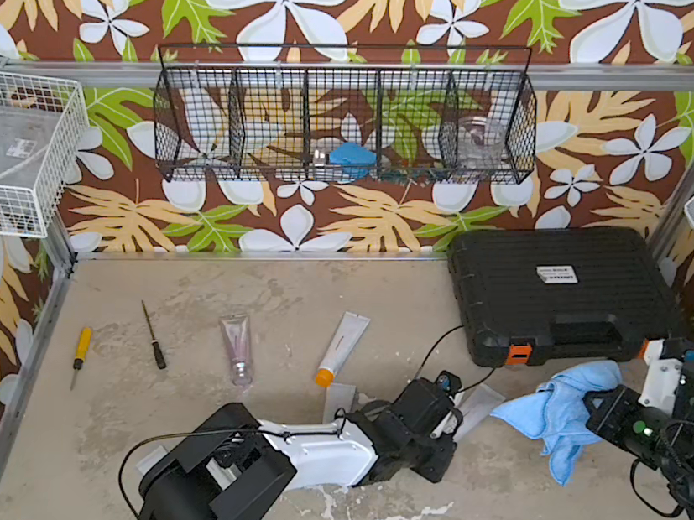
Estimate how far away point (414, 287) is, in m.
1.198
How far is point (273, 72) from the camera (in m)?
0.930
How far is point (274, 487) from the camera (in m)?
0.519
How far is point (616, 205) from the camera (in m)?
1.186
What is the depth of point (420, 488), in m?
0.929
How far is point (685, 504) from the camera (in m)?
0.573
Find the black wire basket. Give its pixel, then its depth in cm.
(254, 114), 100.5 cm
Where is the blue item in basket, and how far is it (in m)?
(354, 158), 0.963 m
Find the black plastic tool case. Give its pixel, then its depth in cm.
(535, 294), 110.2 cm
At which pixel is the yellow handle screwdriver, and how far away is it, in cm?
(86, 337), 109.3 cm
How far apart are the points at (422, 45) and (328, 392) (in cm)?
56.3
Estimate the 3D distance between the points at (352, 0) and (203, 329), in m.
0.593
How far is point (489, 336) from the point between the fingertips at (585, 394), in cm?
22.2
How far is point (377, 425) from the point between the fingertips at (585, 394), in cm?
28.5
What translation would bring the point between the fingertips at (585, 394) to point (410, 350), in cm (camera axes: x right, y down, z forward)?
-19.5, -4.5, 27.3
